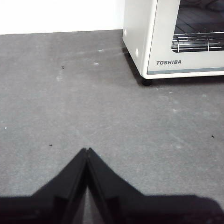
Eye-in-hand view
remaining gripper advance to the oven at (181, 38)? That'd be 24.5 centimeters.
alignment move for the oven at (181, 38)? Adjust 14.7 centimeters to the right and 6.3 centimeters up.
